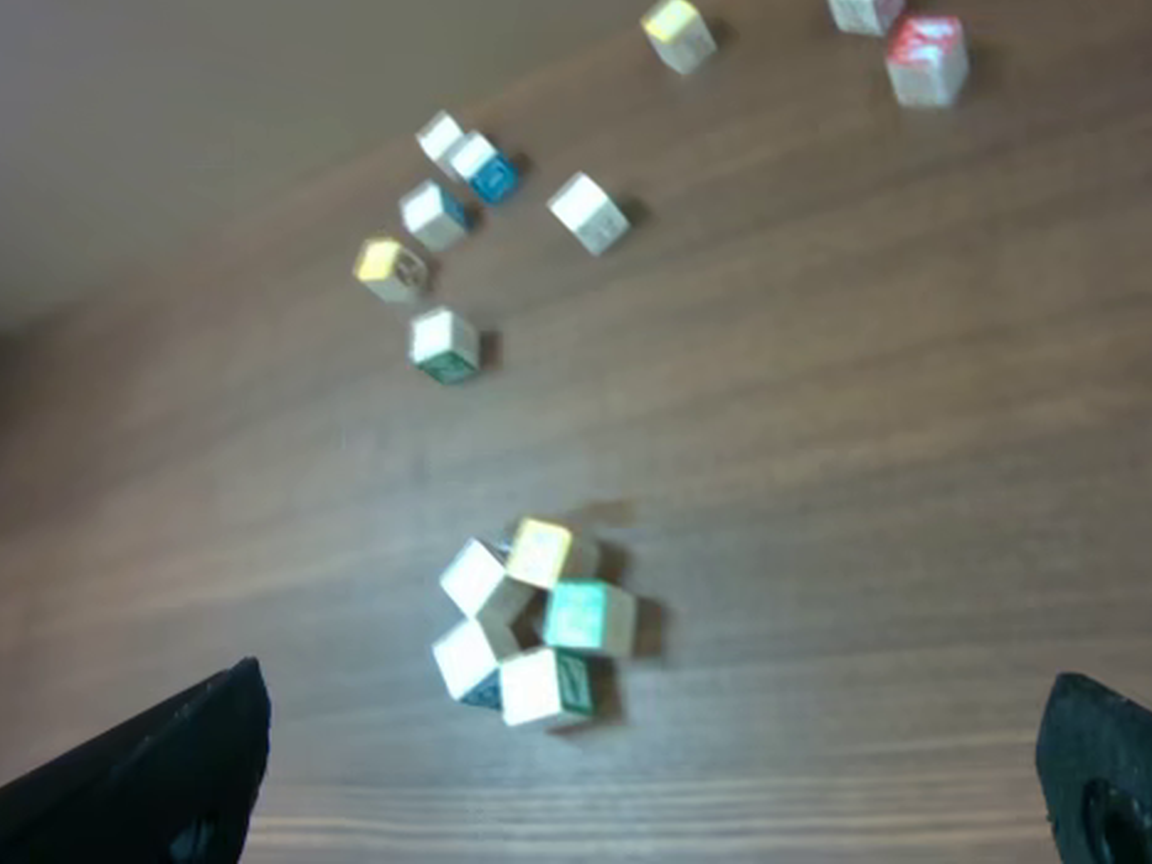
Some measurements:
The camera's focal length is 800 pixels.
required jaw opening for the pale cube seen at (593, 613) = 4.0 cm
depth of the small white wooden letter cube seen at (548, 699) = 35.8 cm
